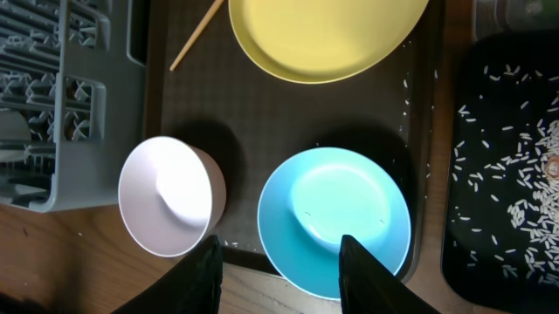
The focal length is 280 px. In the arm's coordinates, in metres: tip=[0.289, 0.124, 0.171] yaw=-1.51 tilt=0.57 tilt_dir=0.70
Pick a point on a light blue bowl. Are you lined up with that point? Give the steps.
Light blue bowl: at (330, 197)
Going straight down, the gripper lands at: (346, 198)
Gap right in the picture: about -0.015 m
Gap up in the picture: about 0.000 m
Picture right, in the arm's axes = (cos(yaw), sin(yaw)) = (cos(-1.51), sin(-1.51)) = (0.061, -0.998)
Picture up, in the arm's axes = (-sin(yaw), cos(yaw)) = (0.998, 0.061)
Move = gap right * picture right + gap up * picture up = -0.015 * (0.061, -0.998) + 0.000 * (0.998, 0.061) = (-0.001, 0.015) m
New position = tip + move = (0.289, 0.124) + (-0.001, 0.015) = (0.288, 0.139) m
Length of the move = sqrt((-0.001)^2 + 0.015^2) = 0.015 m
Lined up (within 0.02 m)? 0.015 < 0.02, so yes
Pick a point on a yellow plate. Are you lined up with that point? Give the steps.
Yellow plate: at (315, 40)
Going straight down, the gripper lands at: (346, 198)
Gap right in the picture: about -0.029 m
Gap up in the picture: about 0.148 m
Picture right, in the arm's axes = (cos(yaw), sin(yaw)) = (cos(-1.51), sin(-1.51)) = (0.061, -0.998)
Picture up, in the arm's axes = (-sin(yaw), cos(yaw)) = (0.998, 0.061)
Move = gap right * picture right + gap up * picture up = -0.029 * (0.061, -0.998) + 0.148 * (0.998, 0.061) = (0.146, 0.038) m
New position = tip + move = (0.289, 0.124) + (0.146, 0.038) = (0.435, 0.162) m
Length of the move = sqrt(0.146^2 + 0.038^2) = 0.151 m
Lined up (within 0.02 m)? 0.151 >= 0.02, so no
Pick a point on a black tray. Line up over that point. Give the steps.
Black tray: at (253, 117)
Going straight down, the gripper lands at: (346, 198)
Gap right in the picture: about -0.095 m
Gap up in the picture: about 0.079 m
Picture right, in the arm's axes = (cos(yaw), sin(yaw)) = (cos(-1.51), sin(-1.51)) = (0.061, -0.998)
Picture up, in the arm's axes = (-sin(yaw), cos(yaw)) = (0.998, 0.061)
Move = gap right * picture right + gap up * picture up = -0.095 * (0.061, -0.998) + 0.079 * (0.998, 0.061) = (0.073, 0.100) m
New position = tip + move = (0.289, 0.124) + (0.073, 0.100) = (0.362, 0.224) m
Length of the move = sqrt(0.073^2 + 0.100^2) = 0.124 m
Lined up before moving (within 0.02 m)? 0.124 >= 0.02, so no
